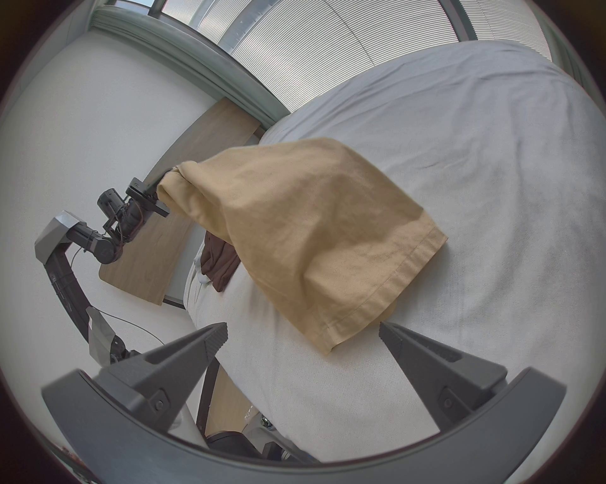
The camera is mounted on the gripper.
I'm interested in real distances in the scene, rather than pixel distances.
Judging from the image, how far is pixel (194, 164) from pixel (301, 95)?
126.0 cm

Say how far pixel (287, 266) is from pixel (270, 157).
14.9 cm

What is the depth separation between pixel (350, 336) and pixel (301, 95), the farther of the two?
83.6 cm

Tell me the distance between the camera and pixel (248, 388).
24.1 cm

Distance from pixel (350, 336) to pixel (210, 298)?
52.3 cm

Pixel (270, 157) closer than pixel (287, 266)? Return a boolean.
False

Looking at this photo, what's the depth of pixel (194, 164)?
22.0 cm

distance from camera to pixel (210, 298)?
50.4 cm

